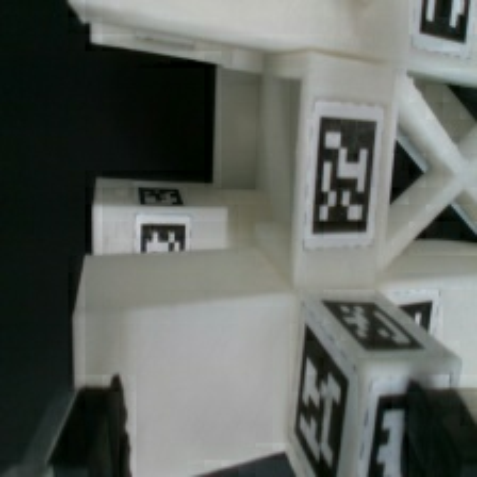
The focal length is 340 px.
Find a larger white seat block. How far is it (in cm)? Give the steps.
Location: (201, 346)
Opposite edges: (75, 363), (290, 363)
Apparent size = 290 − 75 = 215 px
Actual size ≈ 5.9 cm
Depth = focal length × actual size ÷ apparent size = 340 × 5.9 ÷ 215 = 9.3 cm
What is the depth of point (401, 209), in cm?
13.3
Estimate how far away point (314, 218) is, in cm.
10.2
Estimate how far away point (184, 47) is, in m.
0.152
